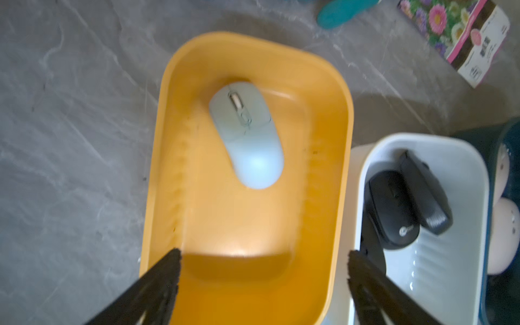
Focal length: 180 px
If you average the pixel positions of the light blue mouse seen at (239,111) and the black mouse seen at (387,199), is the result to the right or left of the light blue mouse seen at (239,111)?
=> Right
If you scatter-plot the objects' pixel coordinates on matplotlib's default y-up axes without inverting them, which of the light blue mouse seen at (239,111) or the black mouse seen at (387,199) is plotted lower?
=> The light blue mouse
A scanner reads this picture one horizontal line at a time, beginning with the bottom line. Which of the black mouse seen at (387,199) or the light blue mouse seen at (239,111) does it reach first?
=> The black mouse
If a scanner read the photo column by column starting from the left, which would it reach first: the light blue mouse seen at (239,111) or the black mouse seen at (387,199)?
=> The light blue mouse
